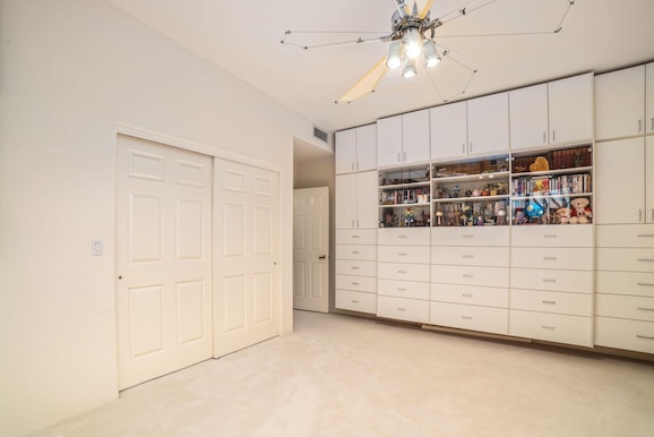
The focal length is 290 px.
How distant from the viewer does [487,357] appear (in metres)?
3.03

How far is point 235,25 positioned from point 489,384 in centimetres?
357

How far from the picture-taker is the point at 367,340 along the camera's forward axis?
3.54 metres

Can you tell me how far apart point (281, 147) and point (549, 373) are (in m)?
3.62

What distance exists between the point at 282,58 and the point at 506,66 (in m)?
2.17

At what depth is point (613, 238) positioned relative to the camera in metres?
2.94

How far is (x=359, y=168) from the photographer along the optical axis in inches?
175

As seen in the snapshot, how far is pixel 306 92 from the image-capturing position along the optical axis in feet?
11.2

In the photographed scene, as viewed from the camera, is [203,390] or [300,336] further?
[300,336]

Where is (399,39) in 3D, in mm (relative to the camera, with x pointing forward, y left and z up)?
(1871, -459, 1128)

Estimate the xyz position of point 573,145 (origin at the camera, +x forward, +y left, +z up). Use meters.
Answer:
(3.11, -2.59, 0.77)

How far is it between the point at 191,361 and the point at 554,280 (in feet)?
12.3

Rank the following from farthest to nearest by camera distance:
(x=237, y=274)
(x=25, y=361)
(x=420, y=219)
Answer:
(x=420, y=219), (x=237, y=274), (x=25, y=361)

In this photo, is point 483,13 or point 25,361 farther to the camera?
point 483,13

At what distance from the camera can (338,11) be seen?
2.18 metres

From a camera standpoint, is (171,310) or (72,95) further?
(171,310)

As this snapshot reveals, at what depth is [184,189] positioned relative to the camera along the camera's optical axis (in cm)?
274

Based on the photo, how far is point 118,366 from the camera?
2.22 meters

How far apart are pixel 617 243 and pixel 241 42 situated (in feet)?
13.3

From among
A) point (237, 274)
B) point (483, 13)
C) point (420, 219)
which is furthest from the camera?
point (420, 219)

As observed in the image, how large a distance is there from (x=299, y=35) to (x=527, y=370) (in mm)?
3588

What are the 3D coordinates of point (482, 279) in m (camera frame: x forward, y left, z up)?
(3.45, -1.82, -0.71)

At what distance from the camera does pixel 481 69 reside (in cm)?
296
